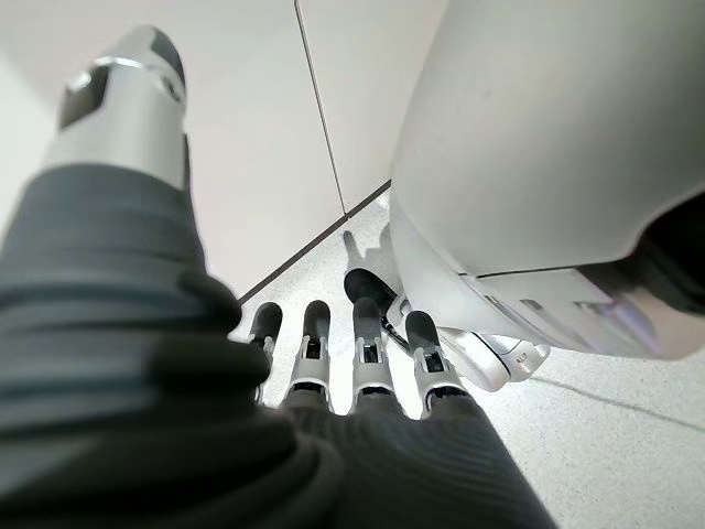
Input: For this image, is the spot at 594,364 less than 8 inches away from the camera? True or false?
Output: false
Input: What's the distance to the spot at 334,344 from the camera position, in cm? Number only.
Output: 53.2
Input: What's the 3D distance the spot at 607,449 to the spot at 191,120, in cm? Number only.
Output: 62.8
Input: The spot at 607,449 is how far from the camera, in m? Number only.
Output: 0.466
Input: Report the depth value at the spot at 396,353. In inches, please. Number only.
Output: 20.5
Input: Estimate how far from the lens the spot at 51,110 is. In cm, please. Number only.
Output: 18.4
